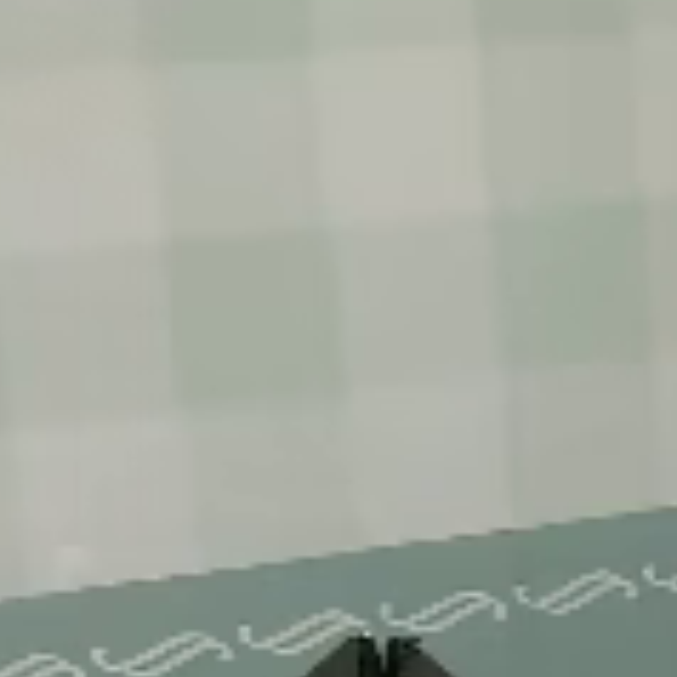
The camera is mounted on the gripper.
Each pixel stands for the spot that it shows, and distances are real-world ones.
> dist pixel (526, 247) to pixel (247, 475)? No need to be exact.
Approx. 3 inches.
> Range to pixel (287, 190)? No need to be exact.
Approx. 13 inches.
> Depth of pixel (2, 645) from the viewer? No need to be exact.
Approx. 12 inches.
